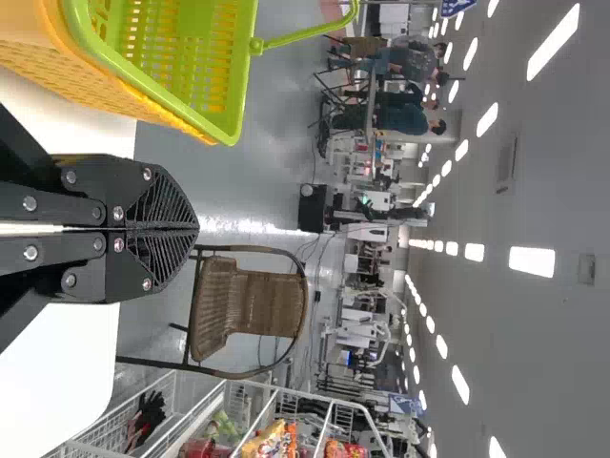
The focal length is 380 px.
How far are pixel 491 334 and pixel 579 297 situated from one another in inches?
90.15

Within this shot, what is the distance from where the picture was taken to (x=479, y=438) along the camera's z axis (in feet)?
17.211

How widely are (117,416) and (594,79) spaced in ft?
13.736

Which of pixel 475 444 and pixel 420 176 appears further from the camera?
pixel 420 176

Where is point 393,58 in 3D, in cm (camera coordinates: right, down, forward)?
(113.9, -228.8, 507.7)

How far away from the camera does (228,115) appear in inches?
18.41

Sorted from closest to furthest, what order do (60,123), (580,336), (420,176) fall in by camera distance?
1. (60,123)
2. (580,336)
3. (420,176)

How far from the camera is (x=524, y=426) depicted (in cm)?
390.5

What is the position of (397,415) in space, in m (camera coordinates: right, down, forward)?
(1.001, 2.136, 4.216)

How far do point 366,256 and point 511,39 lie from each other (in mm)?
5284

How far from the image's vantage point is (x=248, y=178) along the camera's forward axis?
115.33 inches

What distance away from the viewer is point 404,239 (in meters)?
9.415

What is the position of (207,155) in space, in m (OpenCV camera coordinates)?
(-0.613, -0.433, 2.260)

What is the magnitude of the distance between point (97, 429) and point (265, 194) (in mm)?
2228

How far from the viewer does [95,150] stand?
20.13 inches

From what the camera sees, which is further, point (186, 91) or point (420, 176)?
point (420, 176)

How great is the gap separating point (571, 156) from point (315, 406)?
362.5 cm

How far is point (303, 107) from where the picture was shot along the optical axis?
4326 millimetres

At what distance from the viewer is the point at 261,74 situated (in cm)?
299.5

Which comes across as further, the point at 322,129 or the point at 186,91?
the point at 322,129

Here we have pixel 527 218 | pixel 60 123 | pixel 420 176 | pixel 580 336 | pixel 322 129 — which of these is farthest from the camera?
pixel 420 176

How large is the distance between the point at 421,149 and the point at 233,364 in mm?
7546

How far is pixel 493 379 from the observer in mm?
4961
